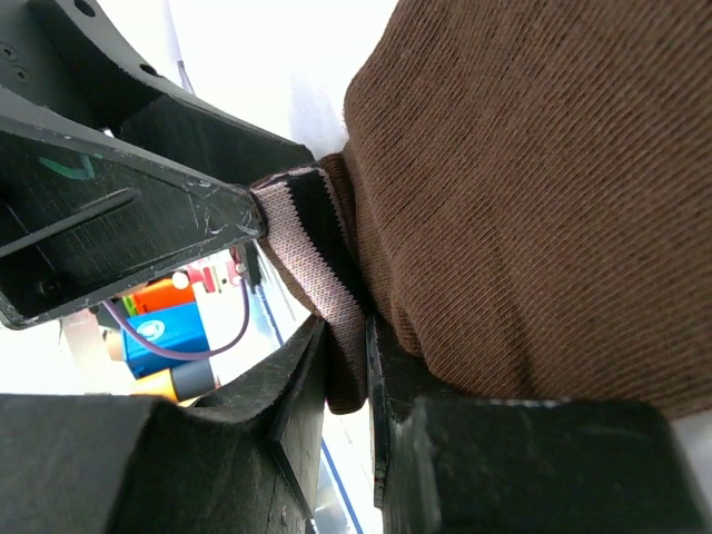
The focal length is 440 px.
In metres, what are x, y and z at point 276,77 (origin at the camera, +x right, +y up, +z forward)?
(-0.040, 0.084, 0.194)

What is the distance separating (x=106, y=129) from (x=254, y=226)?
0.098m

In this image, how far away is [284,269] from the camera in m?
0.134

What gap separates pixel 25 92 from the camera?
0.489ft

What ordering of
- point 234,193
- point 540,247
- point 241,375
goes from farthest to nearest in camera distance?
1. point 234,193
2. point 241,375
3. point 540,247

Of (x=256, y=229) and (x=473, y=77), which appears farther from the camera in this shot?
(x=256, y=229)

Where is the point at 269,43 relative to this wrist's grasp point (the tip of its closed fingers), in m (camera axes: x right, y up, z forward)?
(-0.036, 0.114, 0.039)

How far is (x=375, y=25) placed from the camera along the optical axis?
0.337 ft

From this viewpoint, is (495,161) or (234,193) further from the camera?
(234,193)

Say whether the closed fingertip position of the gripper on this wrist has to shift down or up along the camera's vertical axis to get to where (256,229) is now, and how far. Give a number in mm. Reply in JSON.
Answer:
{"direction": "up", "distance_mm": 28}

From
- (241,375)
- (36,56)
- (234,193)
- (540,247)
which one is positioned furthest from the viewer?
(36,56)

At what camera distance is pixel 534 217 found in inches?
2.57

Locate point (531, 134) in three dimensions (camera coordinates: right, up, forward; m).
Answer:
(0.023, 0.018, 0.062)

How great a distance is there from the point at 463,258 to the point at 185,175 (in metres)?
0.078

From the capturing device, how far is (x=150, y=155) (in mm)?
119

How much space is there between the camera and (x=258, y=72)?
0.728 ft

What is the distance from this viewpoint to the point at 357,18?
110 millimetres

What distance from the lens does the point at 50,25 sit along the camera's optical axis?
0.520 feet

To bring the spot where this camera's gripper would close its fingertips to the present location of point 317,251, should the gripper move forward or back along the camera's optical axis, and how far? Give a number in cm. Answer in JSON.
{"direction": "back", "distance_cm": 2.0}

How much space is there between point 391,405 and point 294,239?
0.069 meters

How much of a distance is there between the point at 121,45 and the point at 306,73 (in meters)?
0.077

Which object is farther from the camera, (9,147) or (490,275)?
(9,147)

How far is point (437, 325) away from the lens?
9.1 centimetres

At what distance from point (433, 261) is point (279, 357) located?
0.133 ft

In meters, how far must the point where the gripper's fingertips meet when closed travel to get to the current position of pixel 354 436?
0.148

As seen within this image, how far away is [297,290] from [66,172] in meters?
0.073

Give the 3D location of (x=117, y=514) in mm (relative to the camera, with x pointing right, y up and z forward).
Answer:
(-17, -17, 30)
